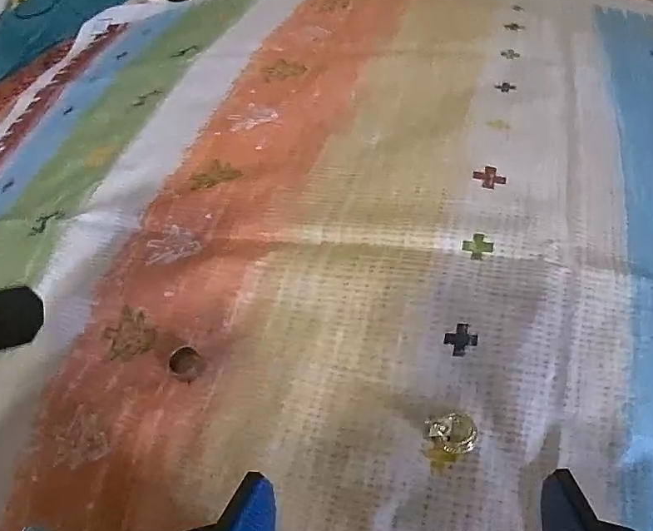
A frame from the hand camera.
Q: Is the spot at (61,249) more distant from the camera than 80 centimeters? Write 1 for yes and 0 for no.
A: 0
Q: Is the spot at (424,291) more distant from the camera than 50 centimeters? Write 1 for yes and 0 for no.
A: 0
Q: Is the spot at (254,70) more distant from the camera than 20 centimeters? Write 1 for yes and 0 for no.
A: 1
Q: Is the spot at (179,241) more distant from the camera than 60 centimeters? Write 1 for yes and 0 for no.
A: 0
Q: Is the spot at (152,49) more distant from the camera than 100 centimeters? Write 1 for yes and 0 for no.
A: 0
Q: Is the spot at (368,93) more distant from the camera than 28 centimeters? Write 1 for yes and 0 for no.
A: 1
